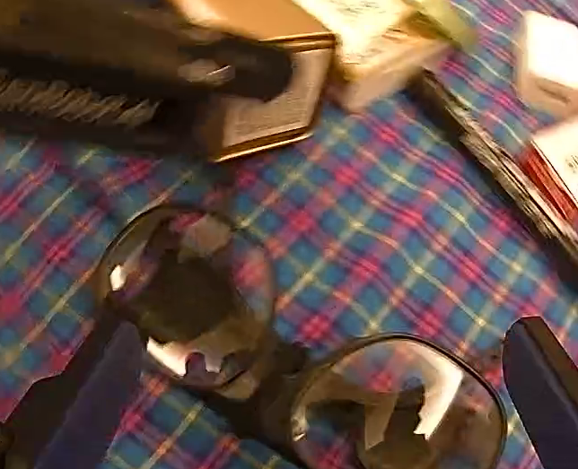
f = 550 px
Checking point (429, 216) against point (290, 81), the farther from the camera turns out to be point (429, 216).
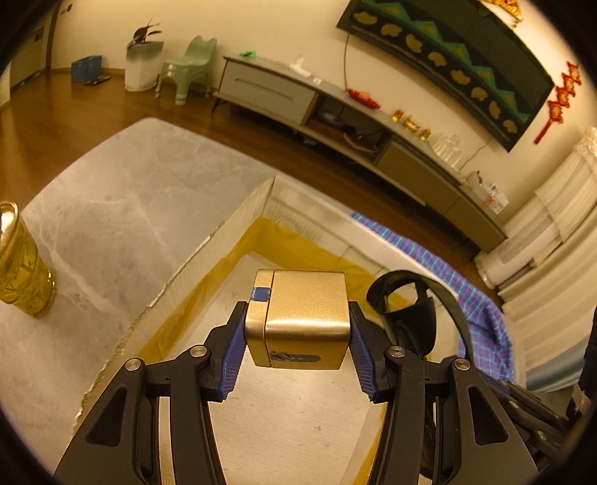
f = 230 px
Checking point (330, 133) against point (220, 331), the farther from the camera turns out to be point (330, 133).
